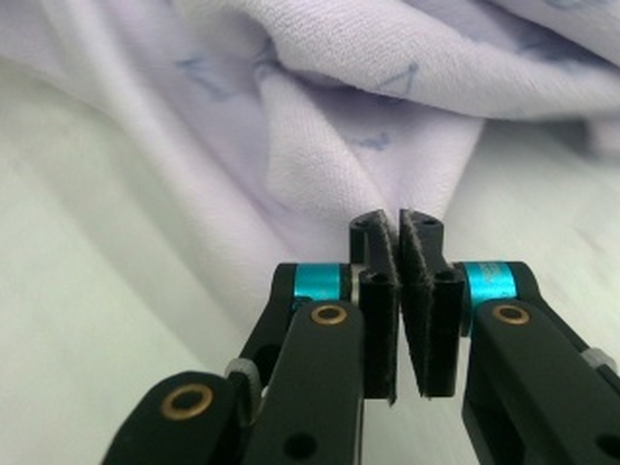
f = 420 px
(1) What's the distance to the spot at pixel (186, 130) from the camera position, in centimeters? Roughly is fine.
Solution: 16 centimeters from the camera.
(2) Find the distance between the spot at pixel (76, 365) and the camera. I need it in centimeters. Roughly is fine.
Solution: I'd estimate 14 centimeters.
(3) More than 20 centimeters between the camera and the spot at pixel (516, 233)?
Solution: No.
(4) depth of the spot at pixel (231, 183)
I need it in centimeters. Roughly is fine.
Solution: It's 15 centimeters away.
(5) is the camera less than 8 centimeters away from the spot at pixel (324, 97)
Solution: No.
